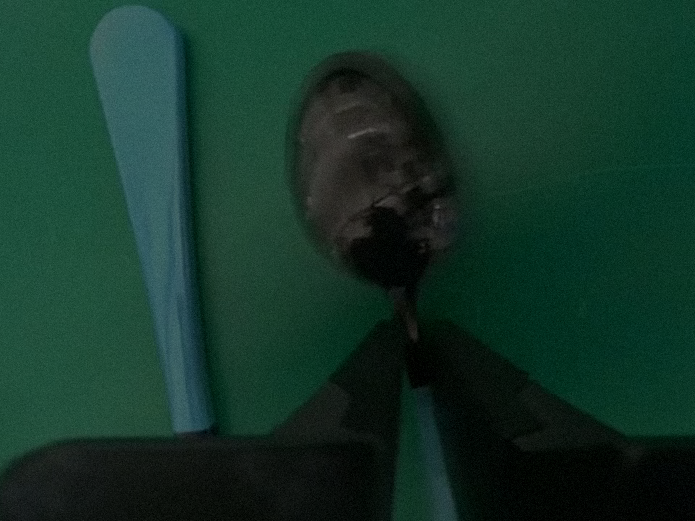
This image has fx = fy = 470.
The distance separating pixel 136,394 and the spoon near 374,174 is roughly 2.8 in.
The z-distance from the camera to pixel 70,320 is 4.2 in.
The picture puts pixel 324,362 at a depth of 3.8 in.
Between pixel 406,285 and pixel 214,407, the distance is 2.0 in.
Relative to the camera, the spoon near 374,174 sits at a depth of 3.3 in.
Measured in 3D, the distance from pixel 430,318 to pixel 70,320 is 3.1 in.
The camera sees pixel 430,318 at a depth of 3.6 in.
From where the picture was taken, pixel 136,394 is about 4.1 in away.
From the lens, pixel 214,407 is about 4.0 in away.
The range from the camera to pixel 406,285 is 3.4 in.
